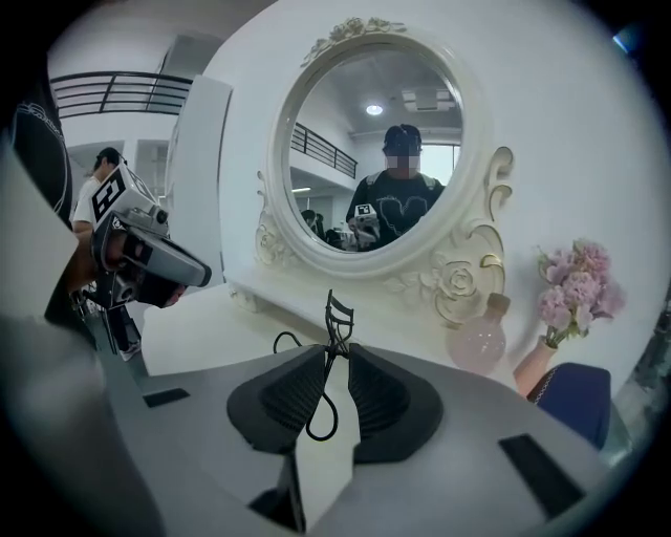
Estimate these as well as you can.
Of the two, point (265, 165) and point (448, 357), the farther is point (265, 165).
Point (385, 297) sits thirteen inches from the camera.
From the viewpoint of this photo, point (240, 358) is eleven inches away.
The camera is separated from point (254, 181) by twenty inches.
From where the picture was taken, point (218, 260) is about thirty-four inches away.
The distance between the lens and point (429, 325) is ten inches.
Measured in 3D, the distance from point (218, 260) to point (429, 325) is forty-three inches.
